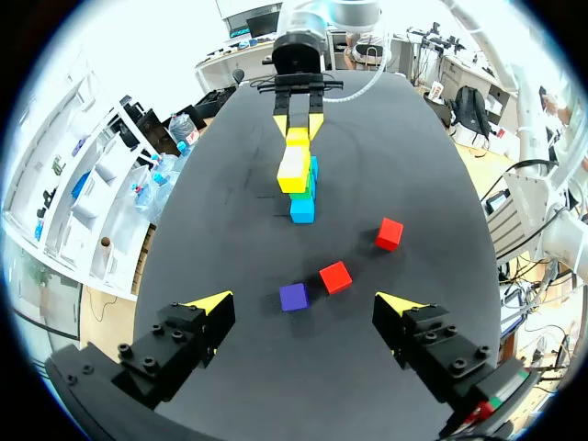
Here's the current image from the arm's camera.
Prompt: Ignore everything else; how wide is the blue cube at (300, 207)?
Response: About 3.2 cm

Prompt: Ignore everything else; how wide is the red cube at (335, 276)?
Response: About 3.0 cm

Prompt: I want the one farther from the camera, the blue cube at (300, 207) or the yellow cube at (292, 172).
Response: The blue cube

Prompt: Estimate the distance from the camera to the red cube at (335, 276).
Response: About 22.5 cm

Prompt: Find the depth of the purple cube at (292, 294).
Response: About 22.1 cm

